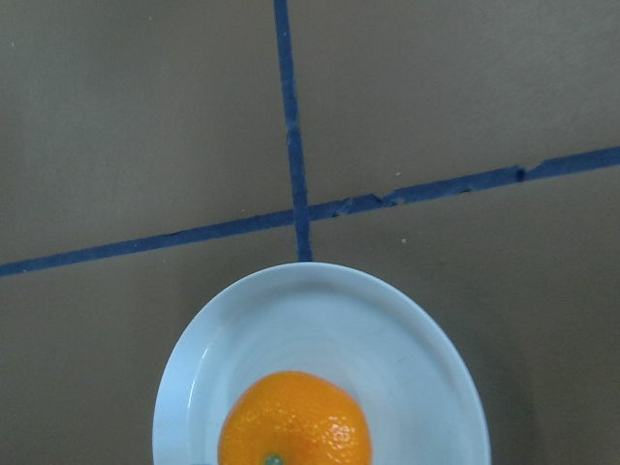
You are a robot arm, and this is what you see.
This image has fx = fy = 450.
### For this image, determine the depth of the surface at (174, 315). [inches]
11.8 inches

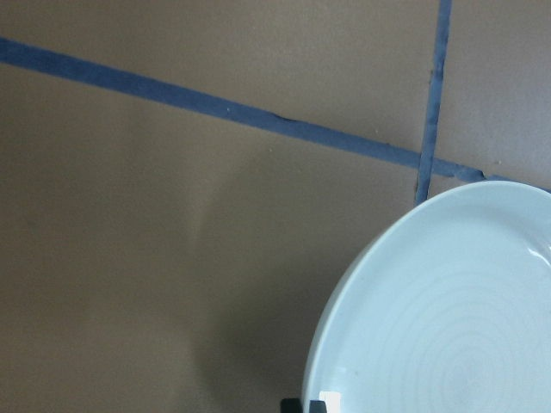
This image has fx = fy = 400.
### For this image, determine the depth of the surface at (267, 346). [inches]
7.9 inches

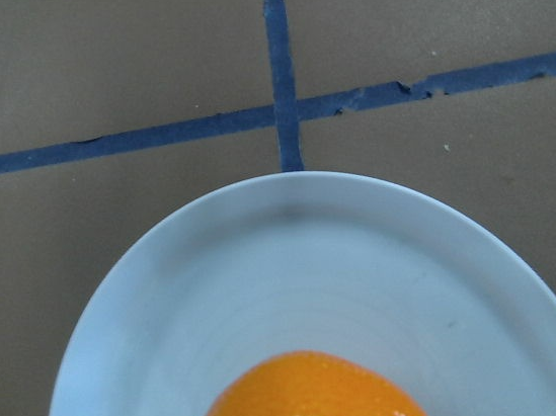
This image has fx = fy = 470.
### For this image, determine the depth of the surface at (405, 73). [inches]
7.5 inches

